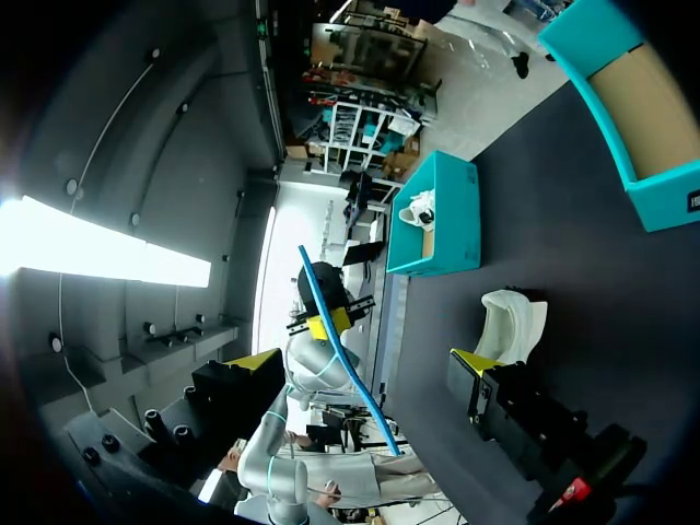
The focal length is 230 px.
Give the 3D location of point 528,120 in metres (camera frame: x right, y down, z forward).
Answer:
(0.359, -0.330, 0.336)

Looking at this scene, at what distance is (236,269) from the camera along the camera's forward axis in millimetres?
4400

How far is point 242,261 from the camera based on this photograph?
174.54 inches

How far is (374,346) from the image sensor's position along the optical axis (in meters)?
1.433

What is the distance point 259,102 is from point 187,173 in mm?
1624

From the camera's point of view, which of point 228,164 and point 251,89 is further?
point 228,164

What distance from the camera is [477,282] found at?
525 millimetres

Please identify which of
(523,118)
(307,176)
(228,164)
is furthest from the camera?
(307,176)

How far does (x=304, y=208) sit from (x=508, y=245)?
4.742m

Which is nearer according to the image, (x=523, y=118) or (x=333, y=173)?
(x=523, y=118)

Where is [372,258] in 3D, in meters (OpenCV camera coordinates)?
(0.038, -0.080, 1.758)

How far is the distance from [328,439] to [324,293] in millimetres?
4232

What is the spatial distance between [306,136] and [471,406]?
13.732ft

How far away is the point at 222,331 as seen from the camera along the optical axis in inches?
142.65

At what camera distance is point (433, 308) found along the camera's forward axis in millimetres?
735

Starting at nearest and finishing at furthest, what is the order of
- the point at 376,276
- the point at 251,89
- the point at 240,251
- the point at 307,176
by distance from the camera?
the point at 376,276, the point at 251,89, the point at 240,251, the point at 307,176

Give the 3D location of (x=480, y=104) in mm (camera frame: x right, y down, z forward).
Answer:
(1085, -1579, 1585)

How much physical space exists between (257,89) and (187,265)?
2.830 m

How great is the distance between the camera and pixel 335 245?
4.198 m

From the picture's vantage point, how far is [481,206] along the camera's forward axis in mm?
534

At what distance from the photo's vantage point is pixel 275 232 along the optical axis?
4.584 metres

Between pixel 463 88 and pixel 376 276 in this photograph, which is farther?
pixel 463 88

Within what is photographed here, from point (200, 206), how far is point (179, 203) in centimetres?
59.3
